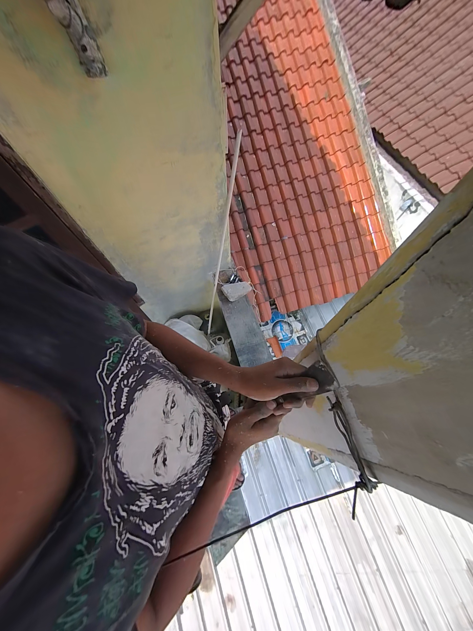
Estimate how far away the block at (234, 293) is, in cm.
162.8
